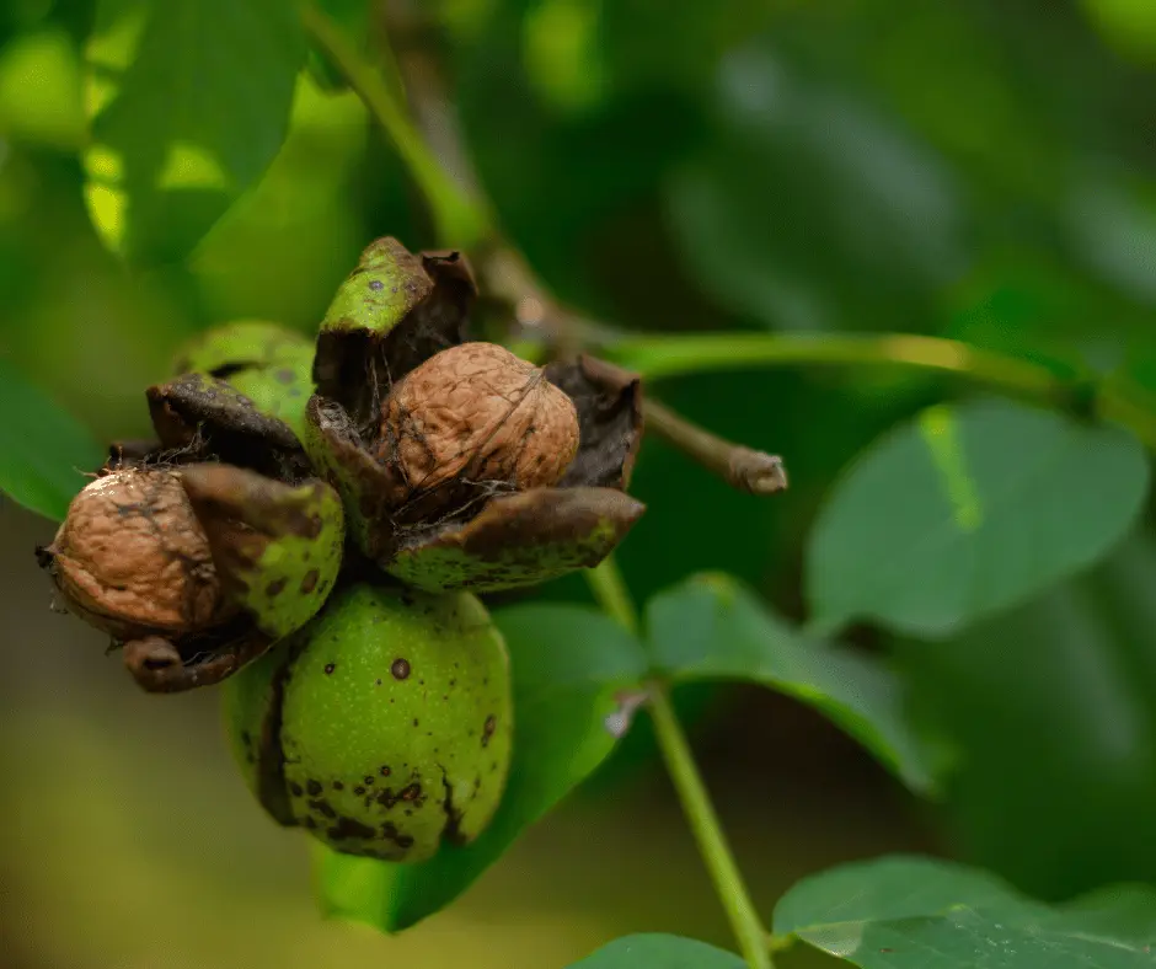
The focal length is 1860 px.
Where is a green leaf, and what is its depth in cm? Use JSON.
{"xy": [969, 517], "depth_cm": 36.9}
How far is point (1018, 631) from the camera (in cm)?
50.3
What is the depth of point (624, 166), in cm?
54.1
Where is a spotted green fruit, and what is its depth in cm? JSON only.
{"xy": [381, 723], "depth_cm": 28.4}
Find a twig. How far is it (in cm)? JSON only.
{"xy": [717, 451], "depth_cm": 29.8}
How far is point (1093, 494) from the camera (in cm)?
36.5
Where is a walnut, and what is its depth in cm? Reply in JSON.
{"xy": [477, 422], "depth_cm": 28.2}
